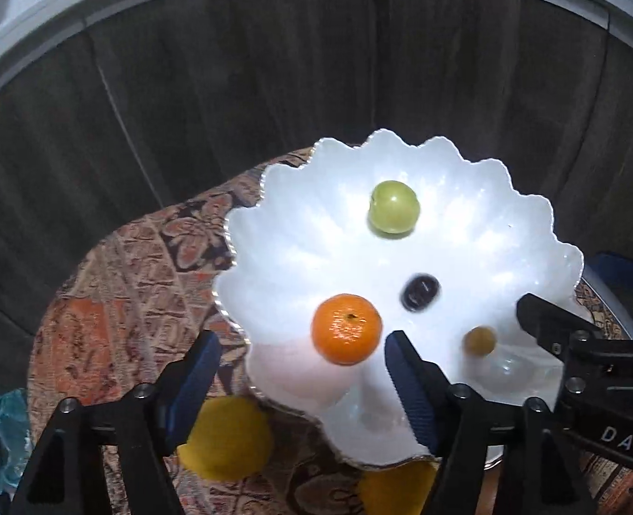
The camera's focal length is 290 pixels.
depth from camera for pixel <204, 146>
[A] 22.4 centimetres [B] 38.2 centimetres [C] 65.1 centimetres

B

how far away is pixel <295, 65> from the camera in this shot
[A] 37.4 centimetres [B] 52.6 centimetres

A

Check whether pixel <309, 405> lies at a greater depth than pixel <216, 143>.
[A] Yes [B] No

B

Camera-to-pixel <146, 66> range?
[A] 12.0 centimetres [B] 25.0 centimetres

B

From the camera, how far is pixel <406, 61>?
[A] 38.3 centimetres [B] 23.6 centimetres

A

